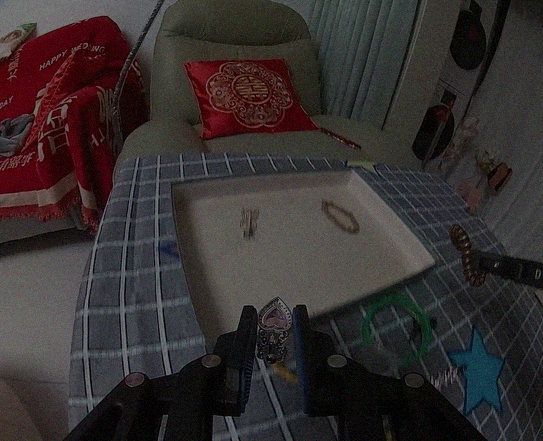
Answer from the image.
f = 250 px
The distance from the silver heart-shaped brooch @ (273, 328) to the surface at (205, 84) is 88 centimetres.
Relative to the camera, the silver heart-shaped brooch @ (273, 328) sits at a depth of 12 centimetres.
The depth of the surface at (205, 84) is 77 centimetres.
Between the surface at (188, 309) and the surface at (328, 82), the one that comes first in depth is the surface at (188, 309).
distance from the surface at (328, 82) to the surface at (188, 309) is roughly 133 centimetres
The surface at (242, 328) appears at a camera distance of 9 centimetres.
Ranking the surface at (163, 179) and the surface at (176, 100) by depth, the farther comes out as the surface at (176, 100).
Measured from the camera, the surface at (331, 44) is 109 centimetres away.
